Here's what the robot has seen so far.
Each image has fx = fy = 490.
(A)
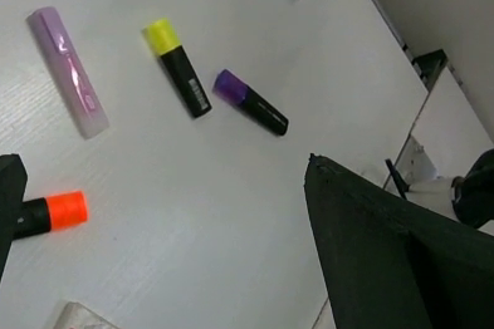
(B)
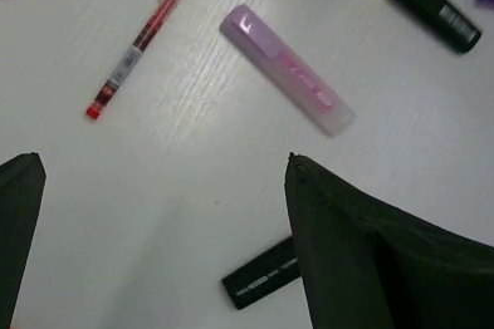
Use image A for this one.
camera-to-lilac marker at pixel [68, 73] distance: 42.2 cm
